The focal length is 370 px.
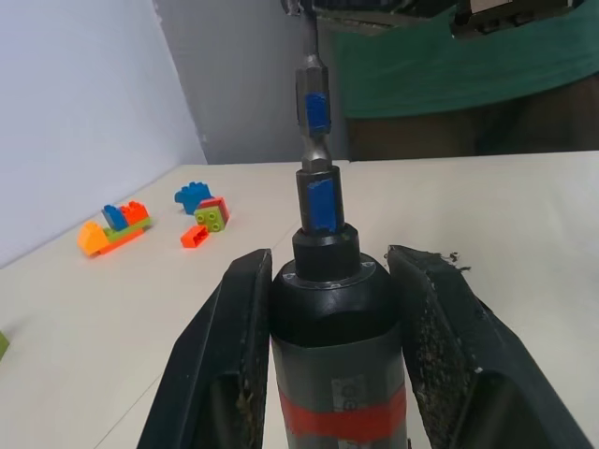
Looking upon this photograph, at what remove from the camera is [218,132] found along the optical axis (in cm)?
84.9

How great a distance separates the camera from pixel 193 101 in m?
0.800

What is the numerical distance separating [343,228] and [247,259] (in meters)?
0.023

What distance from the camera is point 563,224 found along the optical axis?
334 mm

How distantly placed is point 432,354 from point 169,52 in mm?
859

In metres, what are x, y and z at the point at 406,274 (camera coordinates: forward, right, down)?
(0.080, 0.023, 0.010)

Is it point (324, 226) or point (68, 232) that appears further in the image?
point (68, 232)

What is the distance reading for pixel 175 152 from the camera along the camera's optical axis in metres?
0.795

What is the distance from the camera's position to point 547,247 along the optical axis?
1.016ft

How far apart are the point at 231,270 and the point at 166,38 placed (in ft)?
2.658

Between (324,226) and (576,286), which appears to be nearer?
(324,226)

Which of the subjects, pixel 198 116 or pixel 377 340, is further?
pixel 198 116

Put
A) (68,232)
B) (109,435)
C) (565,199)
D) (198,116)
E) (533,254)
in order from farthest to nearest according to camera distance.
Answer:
(198,116) → (68,232) → (565,199) → (533,254) → (109,435)

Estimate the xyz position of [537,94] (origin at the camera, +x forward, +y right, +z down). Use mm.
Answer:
(524, 342, -191)

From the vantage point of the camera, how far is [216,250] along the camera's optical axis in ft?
1.392

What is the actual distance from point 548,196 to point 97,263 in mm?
533

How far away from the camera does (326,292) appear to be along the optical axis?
0.079 metres

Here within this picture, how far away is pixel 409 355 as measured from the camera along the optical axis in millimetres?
82

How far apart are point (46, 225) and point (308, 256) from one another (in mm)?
638

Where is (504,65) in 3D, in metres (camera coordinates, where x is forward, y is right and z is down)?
(0.502, 0.281, -0.222)

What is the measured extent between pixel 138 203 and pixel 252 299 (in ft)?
1.674

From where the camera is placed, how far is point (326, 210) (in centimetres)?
8.3

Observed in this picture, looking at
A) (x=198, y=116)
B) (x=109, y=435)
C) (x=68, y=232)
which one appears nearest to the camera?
(x=109, y=435)
